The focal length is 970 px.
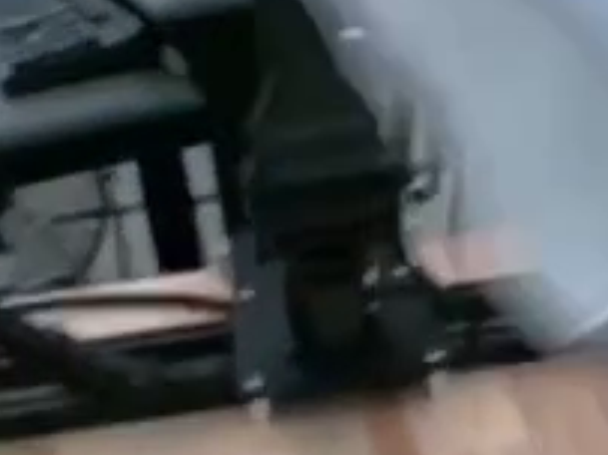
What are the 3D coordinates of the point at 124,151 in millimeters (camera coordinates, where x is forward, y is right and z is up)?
(934, -167, 68)

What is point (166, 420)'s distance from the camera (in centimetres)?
57.9

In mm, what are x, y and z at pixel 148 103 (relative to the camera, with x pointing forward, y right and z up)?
(929, -143, 112)

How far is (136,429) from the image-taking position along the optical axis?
0.574 metres

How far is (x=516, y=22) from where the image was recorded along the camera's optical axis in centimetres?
9.4

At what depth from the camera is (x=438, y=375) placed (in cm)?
58.3

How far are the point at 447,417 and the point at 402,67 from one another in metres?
0.471

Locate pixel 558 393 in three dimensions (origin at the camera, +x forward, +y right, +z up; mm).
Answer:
(552, 148, -97)

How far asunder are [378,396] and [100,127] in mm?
447

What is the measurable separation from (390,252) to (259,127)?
11.3 centimetres

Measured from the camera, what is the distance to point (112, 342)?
63.8 centimetres

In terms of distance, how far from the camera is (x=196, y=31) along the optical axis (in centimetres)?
94.2

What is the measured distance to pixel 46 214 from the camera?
256.0cm

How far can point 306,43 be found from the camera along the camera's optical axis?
0.518m

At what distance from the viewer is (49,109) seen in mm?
929
